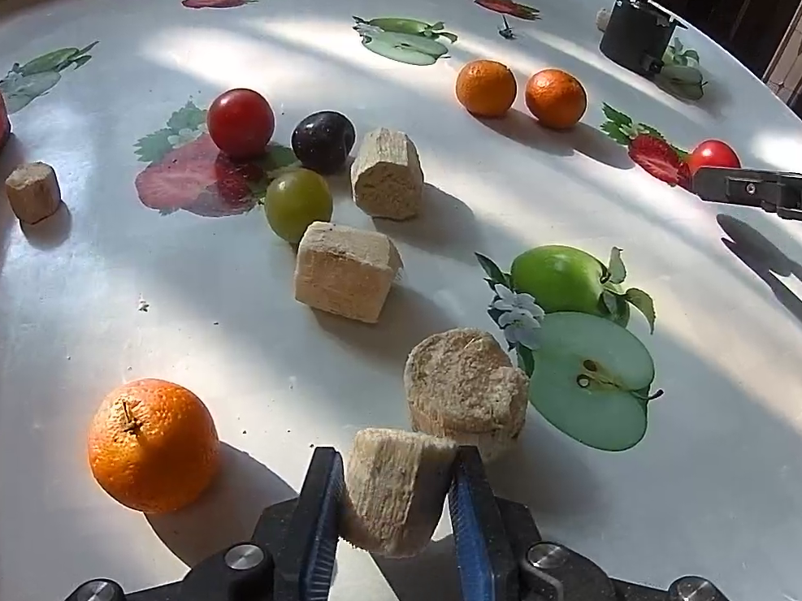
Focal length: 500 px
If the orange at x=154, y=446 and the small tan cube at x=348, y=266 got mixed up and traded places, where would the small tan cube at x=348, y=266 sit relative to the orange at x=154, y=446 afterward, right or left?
left
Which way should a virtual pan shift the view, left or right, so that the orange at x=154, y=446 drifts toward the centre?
left
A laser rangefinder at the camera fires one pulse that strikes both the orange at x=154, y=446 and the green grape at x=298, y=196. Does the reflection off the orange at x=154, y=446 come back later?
no
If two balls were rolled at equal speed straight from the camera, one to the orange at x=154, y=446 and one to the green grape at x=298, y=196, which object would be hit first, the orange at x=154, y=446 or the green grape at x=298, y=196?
the orange
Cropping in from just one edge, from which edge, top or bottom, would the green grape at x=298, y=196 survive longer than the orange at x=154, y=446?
bottom
